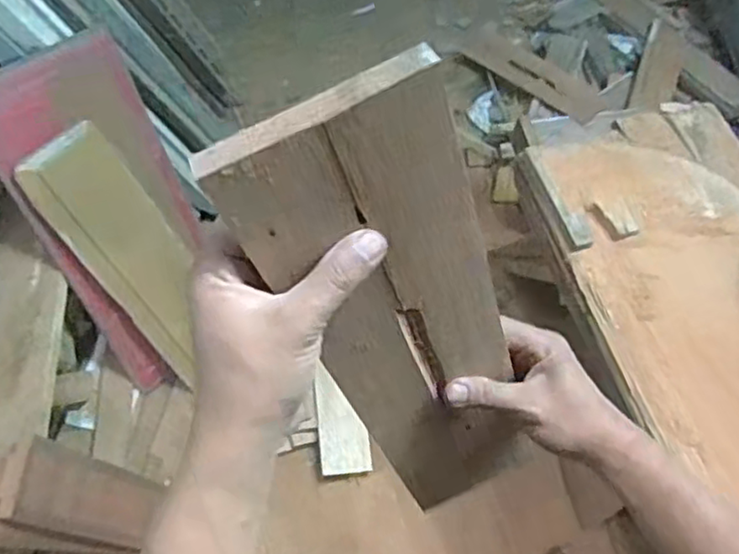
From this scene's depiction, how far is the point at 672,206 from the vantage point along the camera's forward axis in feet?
3.67

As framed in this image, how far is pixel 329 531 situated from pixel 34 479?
1.986 ft

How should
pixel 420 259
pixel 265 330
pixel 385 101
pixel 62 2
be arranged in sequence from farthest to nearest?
pixel 62 2 > pixel 420 259 > pixel 265 330 > pixel 385 101

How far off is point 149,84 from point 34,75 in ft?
0.84

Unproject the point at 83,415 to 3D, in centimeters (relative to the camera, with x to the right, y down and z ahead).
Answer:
(-62.3, 30.3, 146.9)

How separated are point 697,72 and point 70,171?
173.5 cm

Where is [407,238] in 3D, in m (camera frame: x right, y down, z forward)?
(0.021, -0.021, 0.369)

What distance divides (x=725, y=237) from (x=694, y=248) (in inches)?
2.22

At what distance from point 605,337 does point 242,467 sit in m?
0.81

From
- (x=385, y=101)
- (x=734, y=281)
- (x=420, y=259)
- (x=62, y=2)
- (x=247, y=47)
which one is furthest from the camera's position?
(x=247, y=47)

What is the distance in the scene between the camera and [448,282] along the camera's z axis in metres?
0.41

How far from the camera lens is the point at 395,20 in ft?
6.61

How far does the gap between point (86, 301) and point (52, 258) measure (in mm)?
111

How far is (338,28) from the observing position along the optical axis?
2.02m

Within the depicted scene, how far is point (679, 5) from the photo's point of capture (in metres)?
2.22

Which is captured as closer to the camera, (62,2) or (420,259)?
(420,259)

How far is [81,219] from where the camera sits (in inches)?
49.74

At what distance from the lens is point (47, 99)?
3.999 feet

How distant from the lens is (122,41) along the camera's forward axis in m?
1.32

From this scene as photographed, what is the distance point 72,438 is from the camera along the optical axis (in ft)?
4.78

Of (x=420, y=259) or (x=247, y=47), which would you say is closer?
(x=420, y=259)

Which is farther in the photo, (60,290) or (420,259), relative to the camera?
(60,290)

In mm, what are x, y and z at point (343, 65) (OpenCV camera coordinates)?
(-81, -651, 2046)
